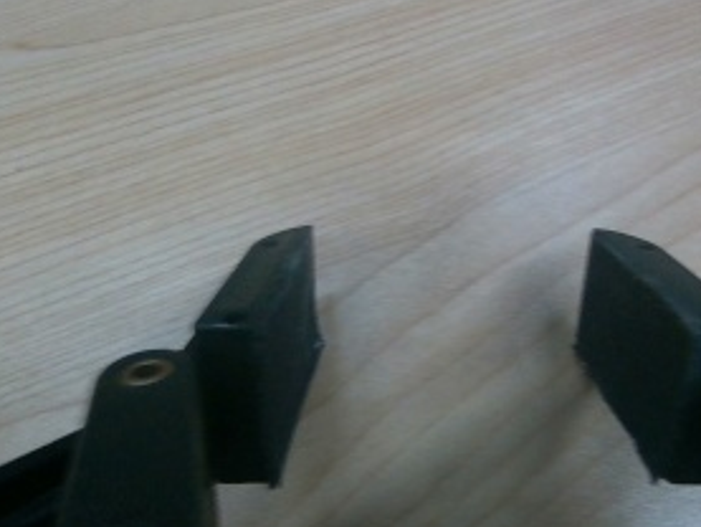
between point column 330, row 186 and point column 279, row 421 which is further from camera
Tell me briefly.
Farther: point column 330, row 186
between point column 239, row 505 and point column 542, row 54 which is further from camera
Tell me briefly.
Farther: point column 542, row 54
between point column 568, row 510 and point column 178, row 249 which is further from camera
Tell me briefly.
Farther: point column 178, row 249
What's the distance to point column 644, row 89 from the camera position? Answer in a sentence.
Point column 644, row 89 sits about 0.131 metres away.
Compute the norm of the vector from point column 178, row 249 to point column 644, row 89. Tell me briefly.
Roughly 0.118 metres in a straight line.
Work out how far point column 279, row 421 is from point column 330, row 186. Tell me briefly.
Around 0.063 metres, point to point.
